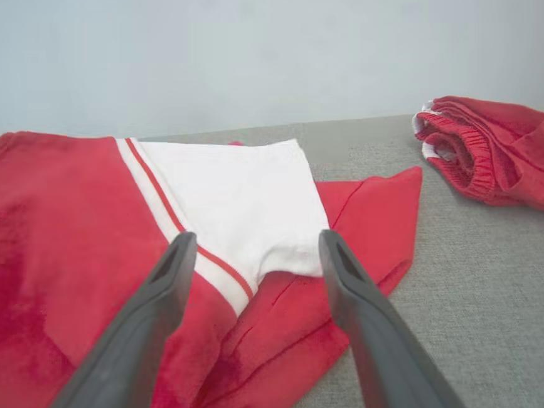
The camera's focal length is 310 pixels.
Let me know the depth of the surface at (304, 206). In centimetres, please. That's 19.0 cm.
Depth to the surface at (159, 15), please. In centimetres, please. Close to 49.3 cm.
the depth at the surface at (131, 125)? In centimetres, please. The camera is 59.0 cm from the surface at (131, 125).
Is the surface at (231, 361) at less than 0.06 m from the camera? Nope
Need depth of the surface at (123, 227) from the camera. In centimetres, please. Its depth is about 16.7 cm.
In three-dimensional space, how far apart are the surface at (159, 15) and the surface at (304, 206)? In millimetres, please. Estimated: 466 mm.
